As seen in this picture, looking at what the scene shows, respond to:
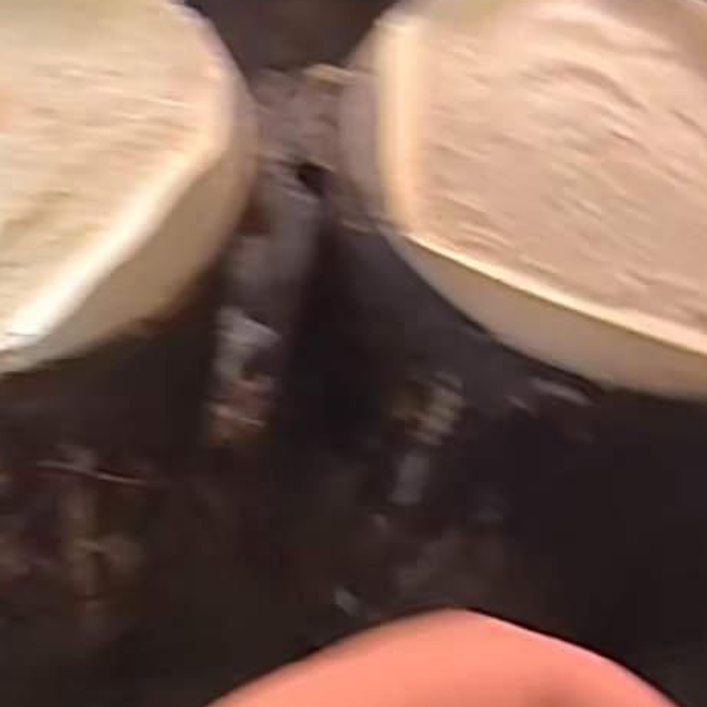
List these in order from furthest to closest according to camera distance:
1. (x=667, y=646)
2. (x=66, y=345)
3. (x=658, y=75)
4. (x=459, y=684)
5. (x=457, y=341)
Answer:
(x=667, y=646), (x=658, y=75), (x=457, y=341), (x=66, y=345), (x=459, y=684)

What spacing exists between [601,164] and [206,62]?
28.0cm

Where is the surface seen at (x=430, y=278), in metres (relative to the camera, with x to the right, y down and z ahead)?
(0.047, -0.048, 0.664)

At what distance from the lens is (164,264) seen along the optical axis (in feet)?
2.010

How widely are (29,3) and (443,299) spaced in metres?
0.352

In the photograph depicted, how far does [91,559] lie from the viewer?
863 millimetres

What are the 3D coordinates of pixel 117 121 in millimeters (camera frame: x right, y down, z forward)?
(-157, -153, 669)

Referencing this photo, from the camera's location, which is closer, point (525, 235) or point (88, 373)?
point (88, 373)

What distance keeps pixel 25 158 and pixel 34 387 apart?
15.2 cm

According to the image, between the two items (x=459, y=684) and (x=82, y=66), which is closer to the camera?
(x=459, y=684)

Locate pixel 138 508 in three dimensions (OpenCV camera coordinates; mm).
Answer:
(-175, 126, 823)

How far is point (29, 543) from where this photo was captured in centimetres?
77.3

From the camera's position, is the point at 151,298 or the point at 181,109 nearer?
the point at 151,298

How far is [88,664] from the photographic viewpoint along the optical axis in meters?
1.021

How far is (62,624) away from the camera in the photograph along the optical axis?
1.000 metres

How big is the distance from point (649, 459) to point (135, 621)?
21.04 inches

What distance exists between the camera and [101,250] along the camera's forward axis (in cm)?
59.6

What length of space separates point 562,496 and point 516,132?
52.9 centimetres

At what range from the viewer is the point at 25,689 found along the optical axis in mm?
1002

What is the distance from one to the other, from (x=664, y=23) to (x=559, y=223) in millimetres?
222

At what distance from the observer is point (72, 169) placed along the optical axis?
0.646 meters

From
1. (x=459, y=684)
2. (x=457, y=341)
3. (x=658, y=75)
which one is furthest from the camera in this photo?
(x=658, y=75)

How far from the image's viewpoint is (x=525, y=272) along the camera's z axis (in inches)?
25.79
